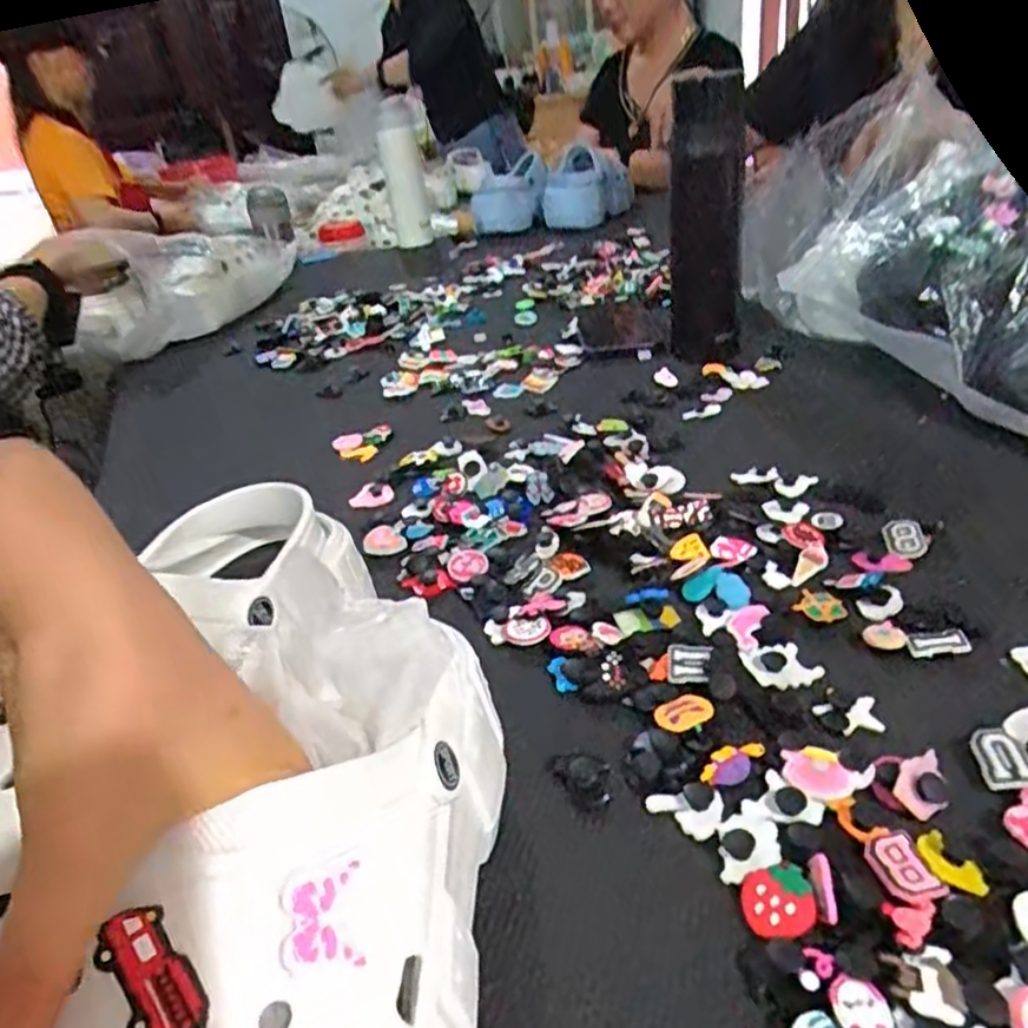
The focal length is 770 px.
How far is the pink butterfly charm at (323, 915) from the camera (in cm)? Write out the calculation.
Edge pixels: (346, 853), (346, 969)
Actual size ≈ 3.0 cm
Size in pixels = 969 - 853 = 116 px
Distance = focal length * actual size / size in pixels = 770 * 3.0 / 116 = 19.9 cm
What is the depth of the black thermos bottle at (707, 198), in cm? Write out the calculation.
Edge pixels: (705, 69), (705, 363)
Actual size ≈ 25.9 cm
Size in pixels = 363 - 69 = 294 px
Distance = focal length * actual size / size in pixels = 770 * 25.9 / 294 = 67.8 cm
